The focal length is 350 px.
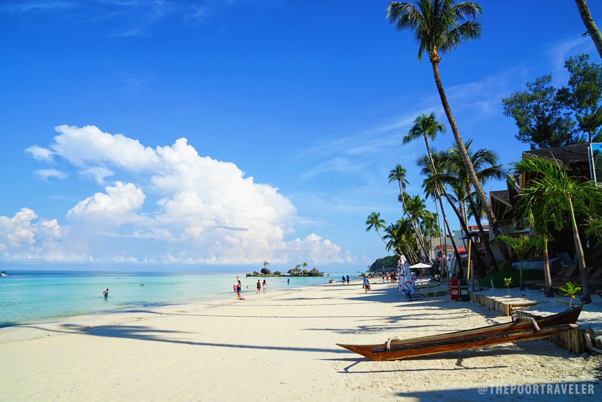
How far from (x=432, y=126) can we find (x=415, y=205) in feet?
72.9

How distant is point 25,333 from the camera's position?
15.6m

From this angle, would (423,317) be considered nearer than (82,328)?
Yes

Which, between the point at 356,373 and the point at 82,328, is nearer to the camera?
the point at 356,373

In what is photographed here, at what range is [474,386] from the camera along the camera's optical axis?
18.1ft

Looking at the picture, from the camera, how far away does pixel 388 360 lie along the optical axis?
7086 mm

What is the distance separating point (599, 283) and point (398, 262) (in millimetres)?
12203

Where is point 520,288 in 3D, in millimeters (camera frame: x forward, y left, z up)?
(13828, -8603, -3431)

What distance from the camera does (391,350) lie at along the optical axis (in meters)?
6.77

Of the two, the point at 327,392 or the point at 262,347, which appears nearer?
the point at 327,392

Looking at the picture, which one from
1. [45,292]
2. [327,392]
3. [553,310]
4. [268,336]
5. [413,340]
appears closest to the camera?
[327,392]

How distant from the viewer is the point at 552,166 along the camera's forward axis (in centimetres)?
896

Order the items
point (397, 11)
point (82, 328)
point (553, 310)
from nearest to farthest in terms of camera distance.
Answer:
1. point (553, 310)
2. point (82, 328)
3. point (397, 11)

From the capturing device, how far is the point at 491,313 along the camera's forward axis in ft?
38.7

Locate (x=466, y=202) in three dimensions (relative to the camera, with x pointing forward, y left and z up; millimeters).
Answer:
(46469, -21773, -165)

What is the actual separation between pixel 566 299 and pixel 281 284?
65.4 m

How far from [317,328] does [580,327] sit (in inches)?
300

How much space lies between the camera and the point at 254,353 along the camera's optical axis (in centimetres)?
896

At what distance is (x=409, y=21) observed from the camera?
1934cm

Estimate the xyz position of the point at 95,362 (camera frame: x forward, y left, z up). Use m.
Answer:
(9.26, 5.39, -4.23)

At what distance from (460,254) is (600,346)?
34.2 m

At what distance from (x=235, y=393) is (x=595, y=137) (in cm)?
3905

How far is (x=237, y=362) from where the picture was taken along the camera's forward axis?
817 cm
